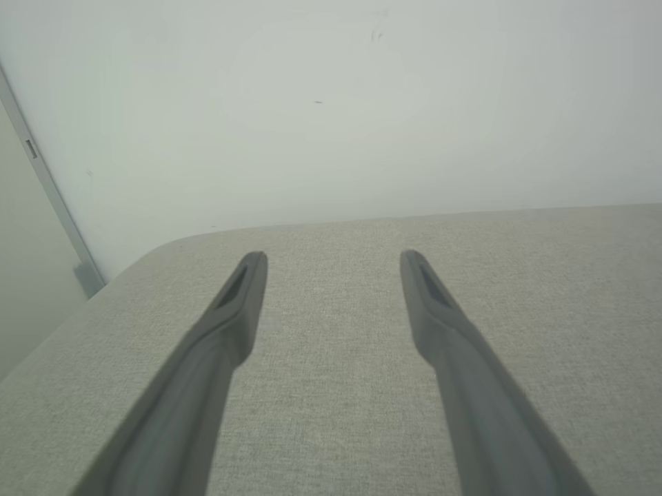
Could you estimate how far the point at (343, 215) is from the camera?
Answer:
~27.4in
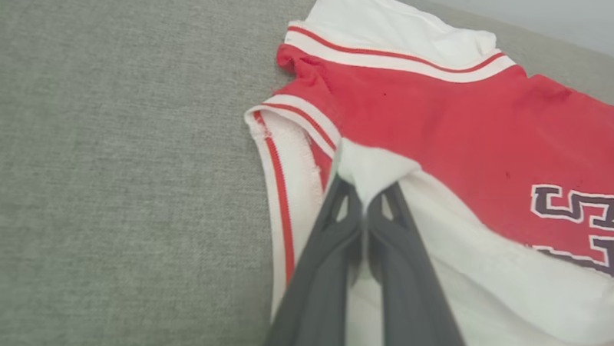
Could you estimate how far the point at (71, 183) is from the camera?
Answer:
~6.2in
